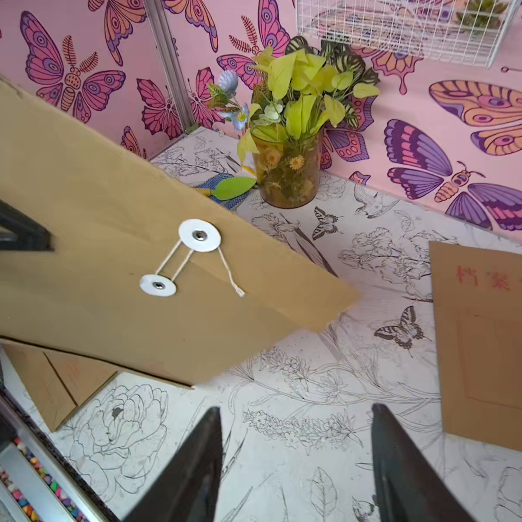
Measured only along the gripper's pointing direction, how far away from the fingertips is the white disc @ column 200, row 236? Tell me briefly. Answer: Still 4.0 inches.
If you want to line up with the white disc @ column 200, row 236, is it a left or a right move? Tell me briefly. Answer: Confirmed: left.
in my own camera frame should I move up or down so I'm pointing straight at the white disc @ column 200, row 236
Tell me briefly. Answer: Up, toward the white disc @ column 200, row 236.
